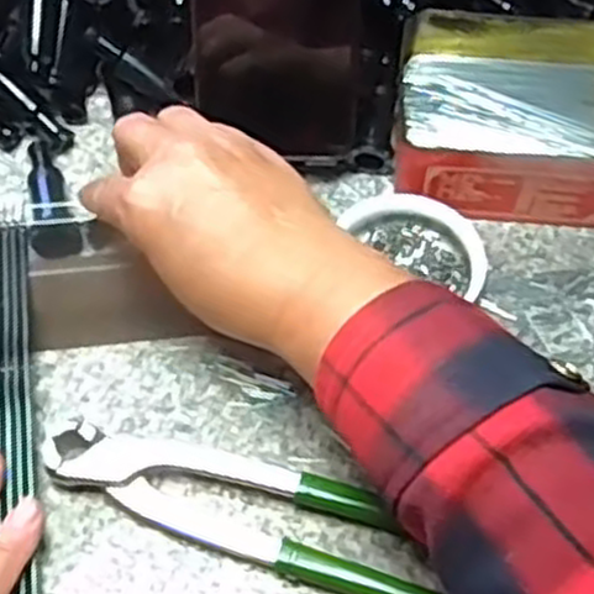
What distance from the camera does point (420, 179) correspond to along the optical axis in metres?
0.451

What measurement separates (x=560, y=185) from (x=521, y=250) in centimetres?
3.7

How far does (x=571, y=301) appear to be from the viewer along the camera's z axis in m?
0.446

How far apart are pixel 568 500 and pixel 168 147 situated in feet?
0.659

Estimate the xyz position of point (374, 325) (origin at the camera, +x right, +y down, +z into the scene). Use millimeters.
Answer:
(27, 10, 321)

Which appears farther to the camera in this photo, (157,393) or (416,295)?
(157,393)

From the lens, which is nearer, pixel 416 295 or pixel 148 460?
pixel 416 295

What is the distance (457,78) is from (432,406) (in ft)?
0.854

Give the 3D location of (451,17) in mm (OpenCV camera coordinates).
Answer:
(82, -148, 488)

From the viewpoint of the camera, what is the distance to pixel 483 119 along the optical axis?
49.3 centimetres

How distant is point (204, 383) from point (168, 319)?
0.119 feet

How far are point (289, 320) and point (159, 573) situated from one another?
0.388 feet

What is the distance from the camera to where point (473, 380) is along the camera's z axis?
0.302 metres

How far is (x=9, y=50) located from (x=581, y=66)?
30.3 cm

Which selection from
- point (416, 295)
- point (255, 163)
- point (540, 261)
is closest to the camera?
point (416, 295)

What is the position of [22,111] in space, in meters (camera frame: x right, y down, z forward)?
(-0.145, -0.098, 0.494)

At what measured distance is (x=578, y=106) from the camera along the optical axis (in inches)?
19.87

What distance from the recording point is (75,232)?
448 millimetres

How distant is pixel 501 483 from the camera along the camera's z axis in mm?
286

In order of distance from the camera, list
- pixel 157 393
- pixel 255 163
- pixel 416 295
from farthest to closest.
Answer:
pixel 157 393
pixel 255 163
pixel 416 295

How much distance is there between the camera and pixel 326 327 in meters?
0.335

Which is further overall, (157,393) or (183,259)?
(157,393)

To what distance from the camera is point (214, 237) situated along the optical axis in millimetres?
353
